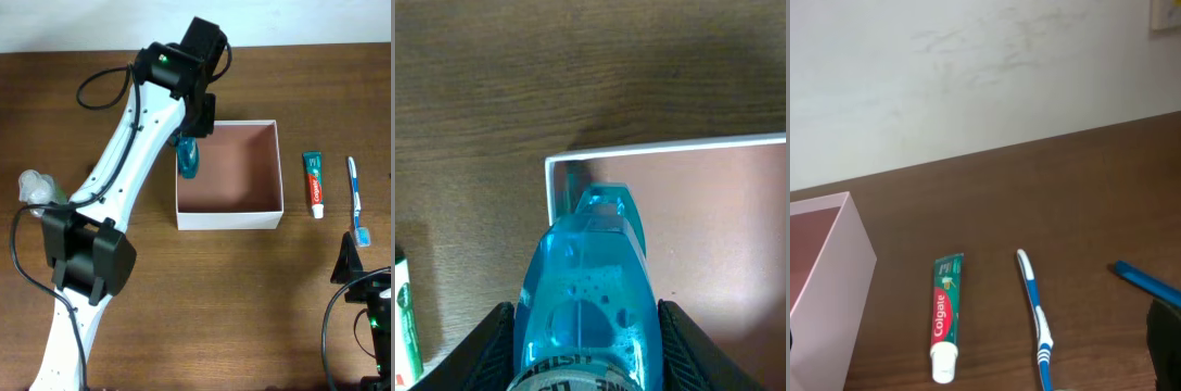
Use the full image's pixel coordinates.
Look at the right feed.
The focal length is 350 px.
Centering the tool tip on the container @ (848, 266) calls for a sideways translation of 0.103 m to the left.
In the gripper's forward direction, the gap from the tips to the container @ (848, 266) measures 0.194 m.
